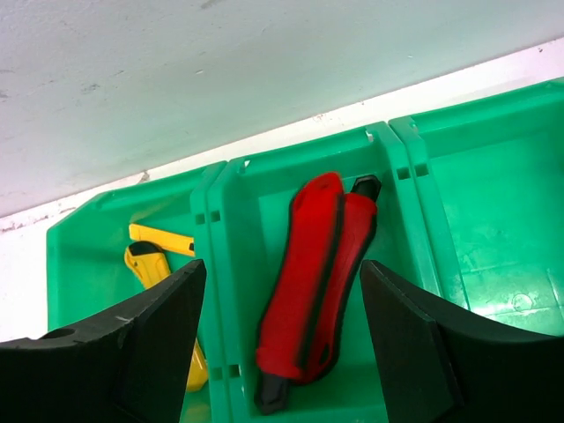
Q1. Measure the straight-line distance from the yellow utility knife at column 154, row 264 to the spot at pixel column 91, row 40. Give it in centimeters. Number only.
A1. 16.5

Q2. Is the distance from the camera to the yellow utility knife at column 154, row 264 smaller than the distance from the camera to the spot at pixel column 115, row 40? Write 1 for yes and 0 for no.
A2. 0

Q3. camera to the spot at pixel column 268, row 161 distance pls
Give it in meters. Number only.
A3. 0.251

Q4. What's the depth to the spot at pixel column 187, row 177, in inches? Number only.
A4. 10.4

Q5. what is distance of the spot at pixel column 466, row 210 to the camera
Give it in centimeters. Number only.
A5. 24.5

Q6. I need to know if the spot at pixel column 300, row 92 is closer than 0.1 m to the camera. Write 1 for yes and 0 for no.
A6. 0

